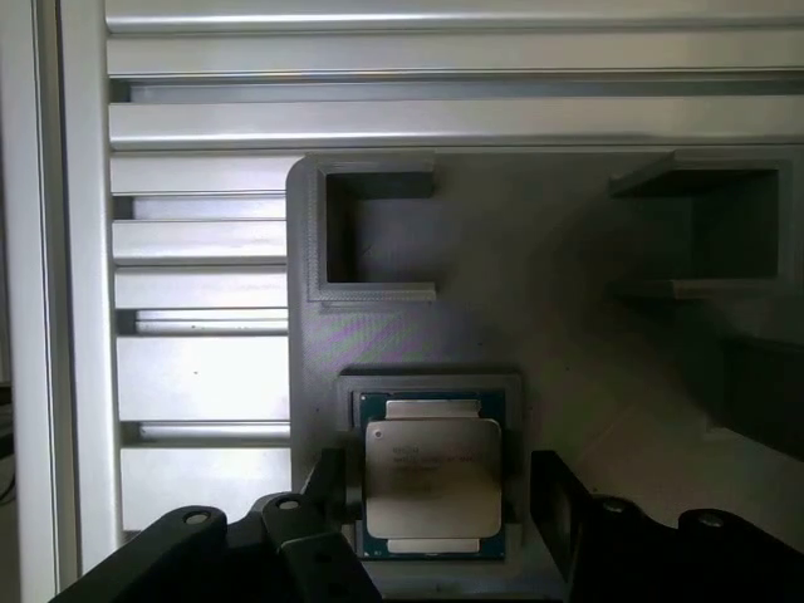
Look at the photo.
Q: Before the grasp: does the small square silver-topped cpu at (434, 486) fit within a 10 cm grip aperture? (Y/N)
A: Y
